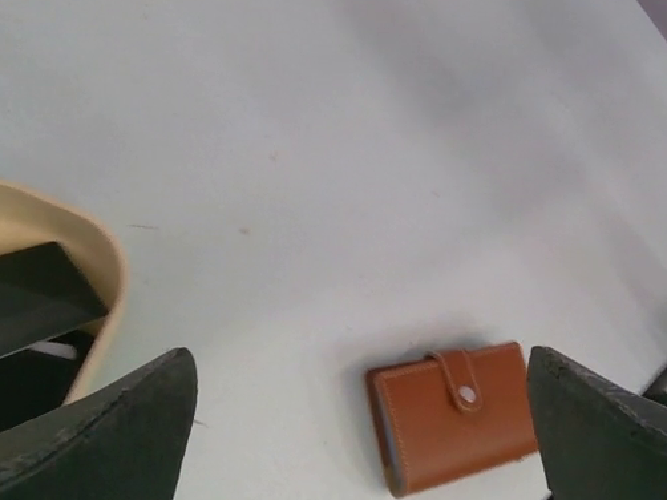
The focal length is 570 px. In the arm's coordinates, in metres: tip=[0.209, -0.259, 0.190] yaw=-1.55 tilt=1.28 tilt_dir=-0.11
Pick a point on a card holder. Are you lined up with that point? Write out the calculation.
Card holder: pixel (448, 400)
Spot straight below the gripper: (232, 438)
Error right in the image: about 0.120 m
Error up in the image: about 0.024 m
Image right, in the arm's axes = (cos(yaw), sin(yaw)) = (cos(-1.55), sin(-1.55)) = (0.021, -1.000)
Image up, in the arm's axes = (-sin(yaw), cos(yaw)) = (1.000, 0.021)
Move = error right * image right + error up * image up = 0.120 * (0.021, -1.000) + 0.024 * (1.000, 0.021) = (0.027, -0.119) m
New position = tip + move = (0.209, -0.259) + (0.027, -0.119) = (0.236, -0.378) m
Length of the move = sqrt(0.027^2 + (-0.119)^2) = 0.122 m
Lined up (within 0.02 m)? 0.122 >= 0.02, so no
